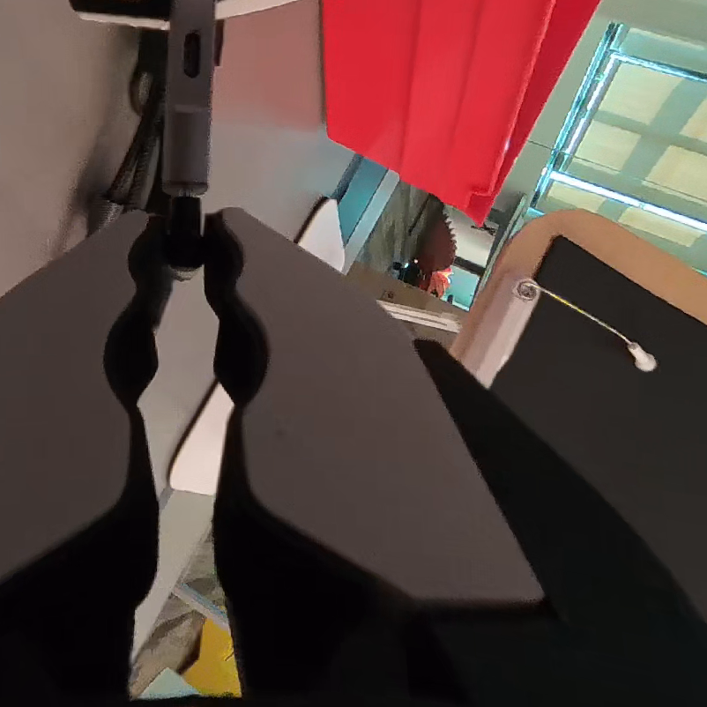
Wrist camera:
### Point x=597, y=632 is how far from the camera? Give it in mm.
72 mm

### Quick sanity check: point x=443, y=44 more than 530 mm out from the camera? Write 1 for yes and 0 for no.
0

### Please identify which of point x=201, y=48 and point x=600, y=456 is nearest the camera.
point x=201, y=48

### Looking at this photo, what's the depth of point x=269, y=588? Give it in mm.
75 mm

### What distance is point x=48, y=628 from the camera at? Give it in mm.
68 mm

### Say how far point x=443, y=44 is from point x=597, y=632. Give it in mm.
283 mm

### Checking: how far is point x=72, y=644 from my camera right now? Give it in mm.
74 mm

